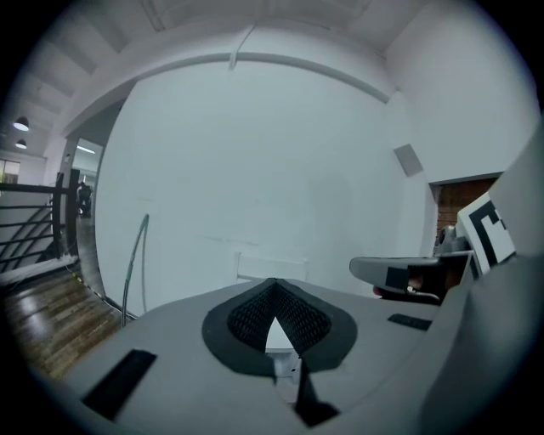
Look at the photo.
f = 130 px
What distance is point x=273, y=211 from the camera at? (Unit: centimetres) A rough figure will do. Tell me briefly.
Around 59 cm.
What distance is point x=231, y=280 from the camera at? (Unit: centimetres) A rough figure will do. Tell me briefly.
Around 58 cm.
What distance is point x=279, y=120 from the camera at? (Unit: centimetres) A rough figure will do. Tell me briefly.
Around 58 cm.
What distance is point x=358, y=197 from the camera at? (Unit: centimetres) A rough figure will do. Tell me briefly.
Around 62 cm.
